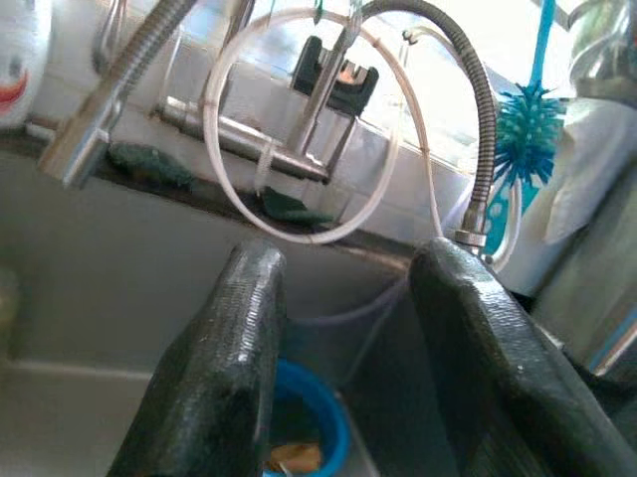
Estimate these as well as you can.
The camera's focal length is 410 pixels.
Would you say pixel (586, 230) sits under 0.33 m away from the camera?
Nope
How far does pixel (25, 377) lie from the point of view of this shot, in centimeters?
37.3
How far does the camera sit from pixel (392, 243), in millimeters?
517
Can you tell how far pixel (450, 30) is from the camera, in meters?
0.324
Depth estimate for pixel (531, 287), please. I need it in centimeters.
44.9
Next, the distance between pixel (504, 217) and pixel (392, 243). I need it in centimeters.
15.7
